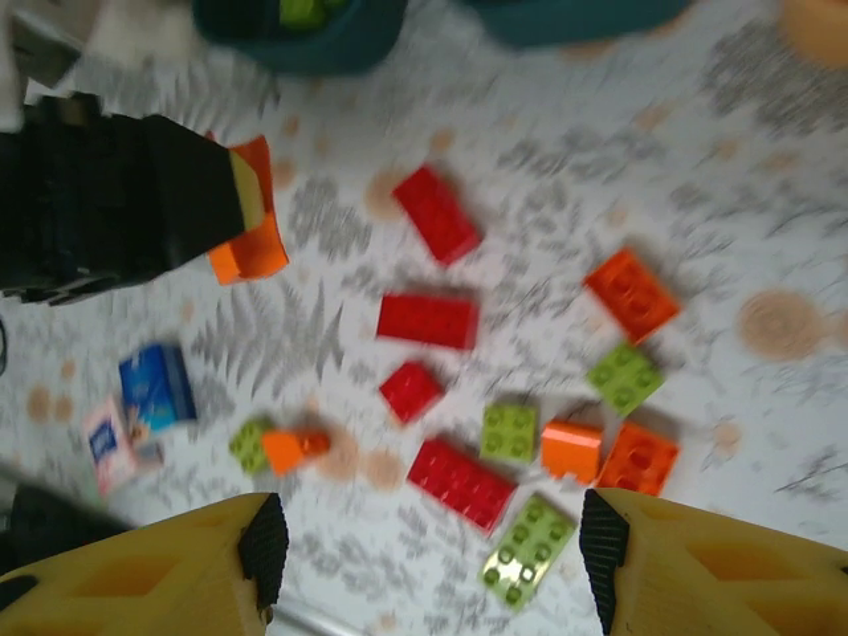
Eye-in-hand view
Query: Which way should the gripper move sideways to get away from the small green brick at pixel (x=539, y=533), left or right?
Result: left
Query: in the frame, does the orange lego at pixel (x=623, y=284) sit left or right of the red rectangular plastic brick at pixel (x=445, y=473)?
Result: right
